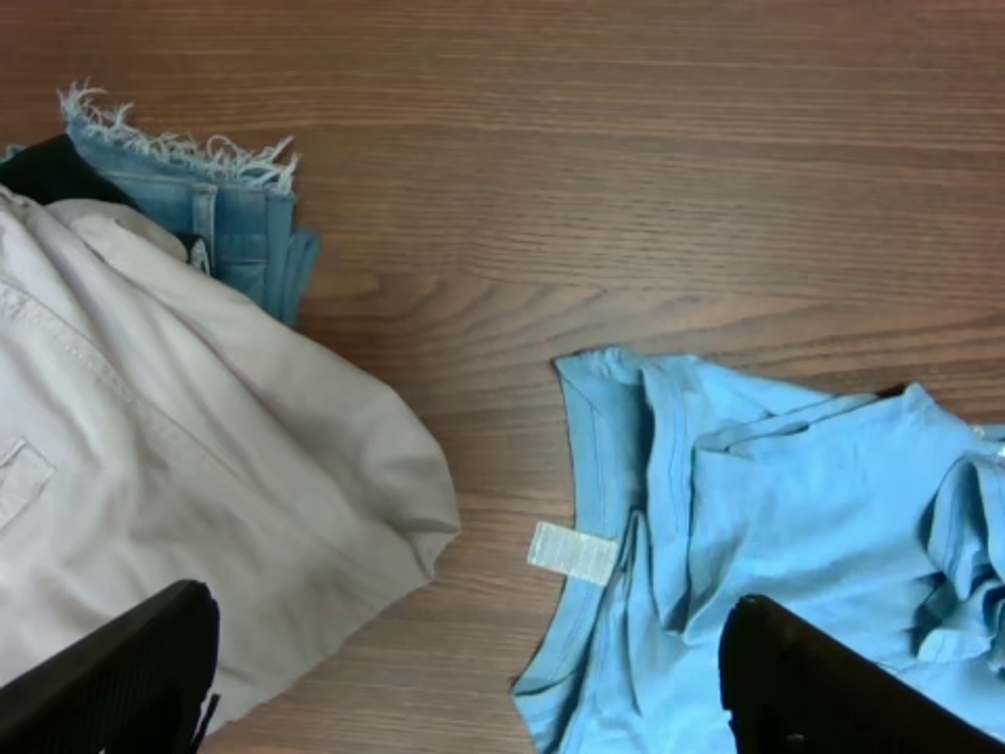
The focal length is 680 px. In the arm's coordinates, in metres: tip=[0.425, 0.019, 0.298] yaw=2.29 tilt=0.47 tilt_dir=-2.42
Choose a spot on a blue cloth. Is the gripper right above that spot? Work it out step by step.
Blue cloth: pixel (936, 533)
Where the gripper would land: (473, 444)
Error right in the image ~ 0.265 m
Error up in the image ~ -0.048 m
Image right, in the arm's axes = (cos(yaw), sin(yaw)) = (cos(2.29), sin(2.29)) = (-0.659, 0.752)
Image up, in the arm's axes = (-sin(yaw), cos(yaw)) = (-0.752, -0.659)
Move = error right * image right + error up * image up = 0.265 * (-0.659, 0.752) + (-0.048) * (-0.752, -0.659) = (-0.139, 0.231) m
Target = tip + move = (0.425, 0.019) + (-0.139, 0.231) = (0.286, 0.250) m
Length of the move = sqrt((-0.139)**2 + 0.231**2) = 0.270 m
Lined up (within 0.02 m)? 0.270 >= 0.02, so no
